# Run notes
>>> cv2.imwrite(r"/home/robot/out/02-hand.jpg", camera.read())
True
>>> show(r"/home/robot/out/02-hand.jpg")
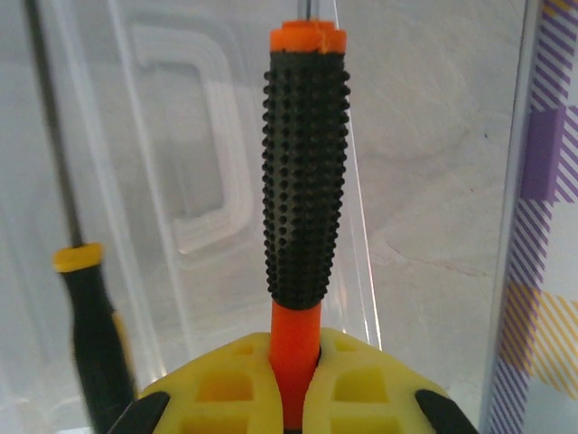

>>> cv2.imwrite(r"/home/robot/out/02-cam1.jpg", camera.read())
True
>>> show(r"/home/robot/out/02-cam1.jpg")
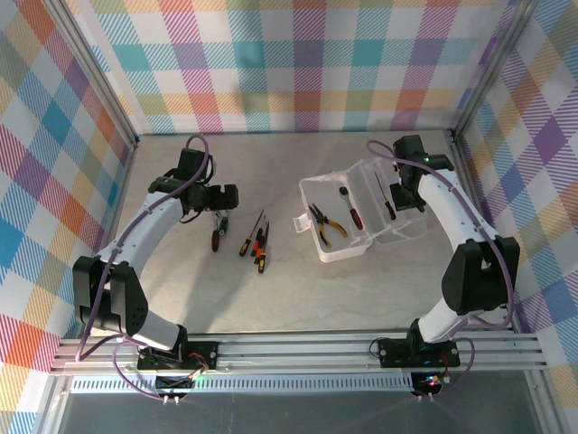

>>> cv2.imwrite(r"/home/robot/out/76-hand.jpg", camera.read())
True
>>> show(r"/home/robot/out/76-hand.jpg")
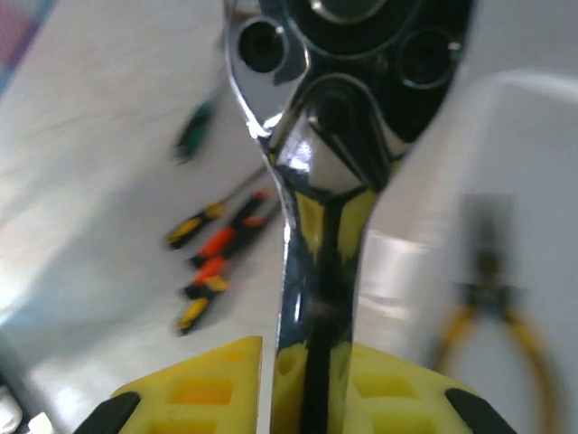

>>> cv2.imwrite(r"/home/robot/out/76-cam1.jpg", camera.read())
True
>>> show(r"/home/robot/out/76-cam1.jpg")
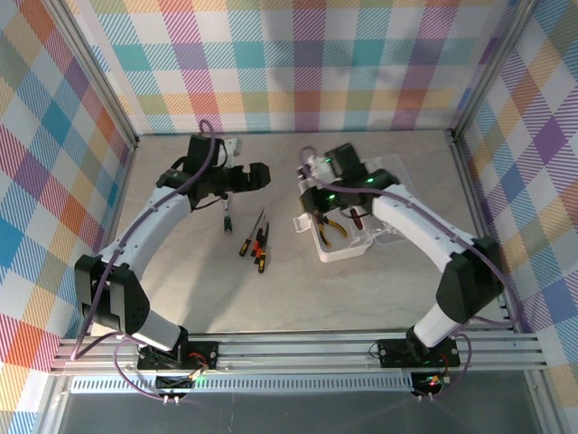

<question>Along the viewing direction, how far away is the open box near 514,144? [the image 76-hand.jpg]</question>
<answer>The open box near 514,144 sits about 25.4 cm away.</answer>
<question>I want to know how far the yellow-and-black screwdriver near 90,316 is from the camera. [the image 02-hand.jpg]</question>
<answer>Roughly 10.3 cm from the viewpoint.</answer>
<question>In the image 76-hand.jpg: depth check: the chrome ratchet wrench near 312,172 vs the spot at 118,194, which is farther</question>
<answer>My answer is the spot at 118,194.</answer>
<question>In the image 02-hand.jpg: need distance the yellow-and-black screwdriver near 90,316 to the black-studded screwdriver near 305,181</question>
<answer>Looks like 8.0 cm.</answer>
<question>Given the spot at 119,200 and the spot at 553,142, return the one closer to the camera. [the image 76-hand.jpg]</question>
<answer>The nearer one is the spot at 553,142.</answer>
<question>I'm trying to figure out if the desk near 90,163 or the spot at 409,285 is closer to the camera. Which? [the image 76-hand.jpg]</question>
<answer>The closer one is the spot at 409,285.</answer>
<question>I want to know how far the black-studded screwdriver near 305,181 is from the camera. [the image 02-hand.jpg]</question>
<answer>That's 6.4 cm.</answer>
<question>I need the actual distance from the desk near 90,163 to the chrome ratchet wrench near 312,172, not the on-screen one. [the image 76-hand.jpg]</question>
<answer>The distance is about 42.8 cm.</answer>
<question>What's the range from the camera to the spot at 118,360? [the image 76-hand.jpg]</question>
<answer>34.4 cm, roughly.</answer>
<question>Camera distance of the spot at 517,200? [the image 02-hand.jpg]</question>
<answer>Somewhere near 36.6 cm.</answer>
